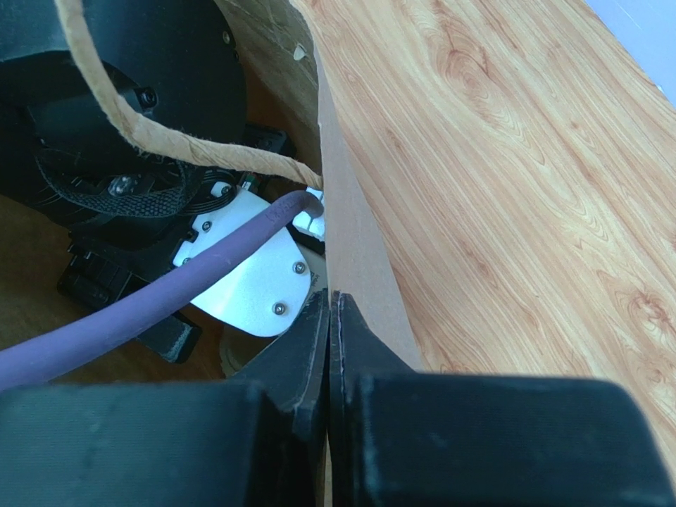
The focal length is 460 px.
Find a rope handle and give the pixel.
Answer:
(170,137)

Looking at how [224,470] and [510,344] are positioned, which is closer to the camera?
[224,470]

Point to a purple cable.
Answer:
(96, 327)

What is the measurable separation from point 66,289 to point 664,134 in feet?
1.79

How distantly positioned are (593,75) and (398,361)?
0.50 meters

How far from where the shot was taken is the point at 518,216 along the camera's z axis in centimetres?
44.4

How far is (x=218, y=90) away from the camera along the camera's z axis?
150mm

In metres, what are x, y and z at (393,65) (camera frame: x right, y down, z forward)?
(0.058, -0.197, 0.473)

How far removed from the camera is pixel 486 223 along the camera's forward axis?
44.3cm

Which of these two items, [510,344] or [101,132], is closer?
[101,132]

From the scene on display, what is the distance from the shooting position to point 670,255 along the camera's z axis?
17.17 inches

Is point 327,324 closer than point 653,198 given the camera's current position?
Yes

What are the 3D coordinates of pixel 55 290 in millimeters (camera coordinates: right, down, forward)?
(-167, 22, 264)

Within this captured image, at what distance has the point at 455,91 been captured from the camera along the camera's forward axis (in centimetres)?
46.8

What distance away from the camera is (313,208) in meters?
0.20

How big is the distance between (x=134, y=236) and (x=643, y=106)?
1.636ft

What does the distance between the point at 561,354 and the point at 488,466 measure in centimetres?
44.3

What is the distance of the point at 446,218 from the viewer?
1.455 ft

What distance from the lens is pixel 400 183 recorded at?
450 millimetres
